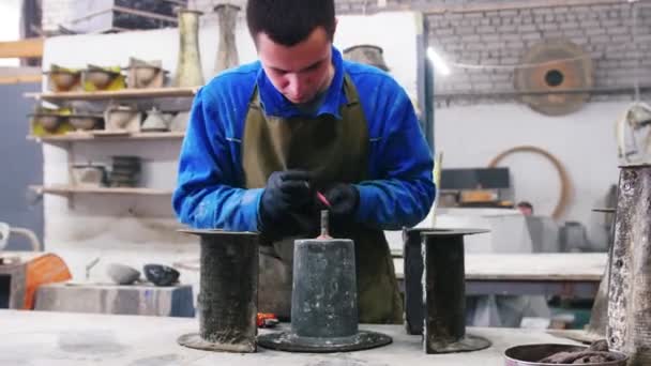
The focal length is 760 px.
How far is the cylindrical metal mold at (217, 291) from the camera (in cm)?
139.6
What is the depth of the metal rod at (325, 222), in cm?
145.6
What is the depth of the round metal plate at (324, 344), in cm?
139.5
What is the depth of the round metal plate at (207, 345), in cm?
138.0
